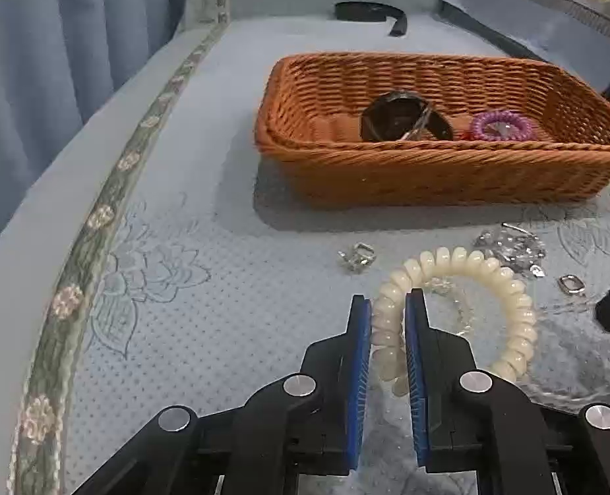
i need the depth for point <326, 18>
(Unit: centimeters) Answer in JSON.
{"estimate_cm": 90.5}
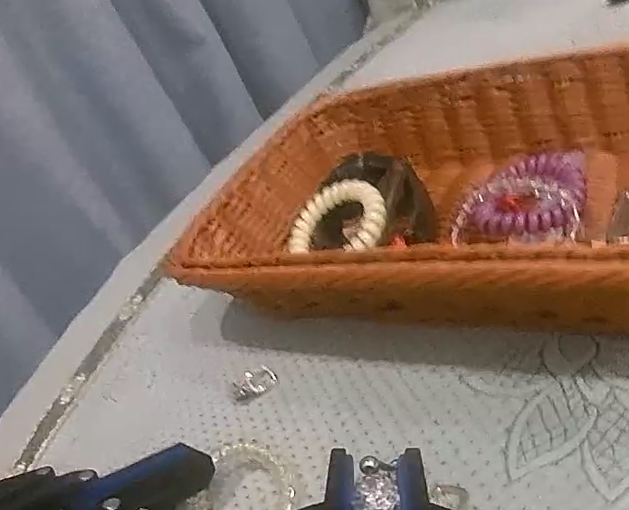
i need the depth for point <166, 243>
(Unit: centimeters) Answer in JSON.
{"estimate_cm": 54.0}
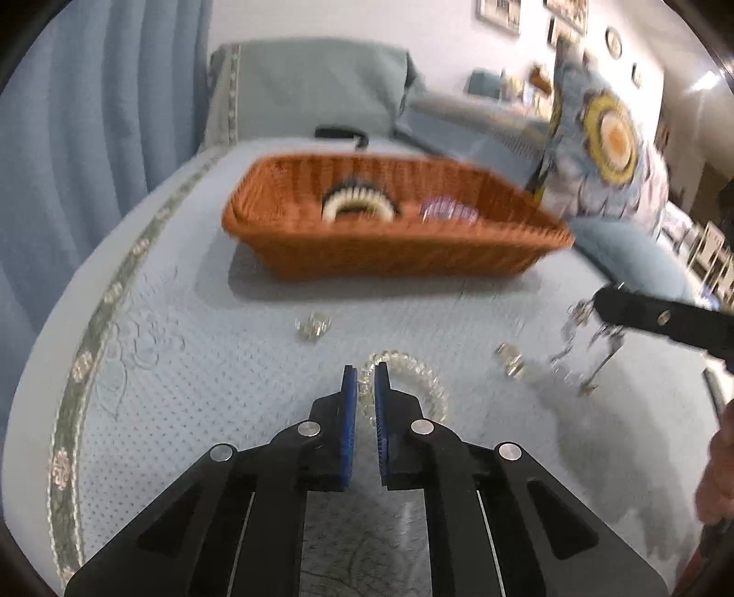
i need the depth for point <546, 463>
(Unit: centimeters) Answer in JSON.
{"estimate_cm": 11.6}
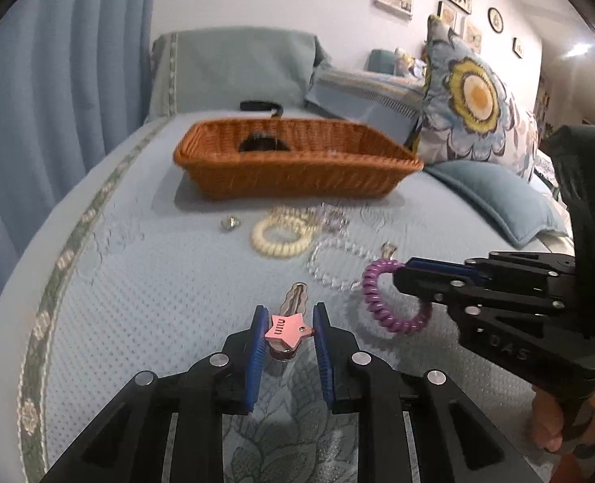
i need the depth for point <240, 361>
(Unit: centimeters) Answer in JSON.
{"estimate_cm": 7.5}
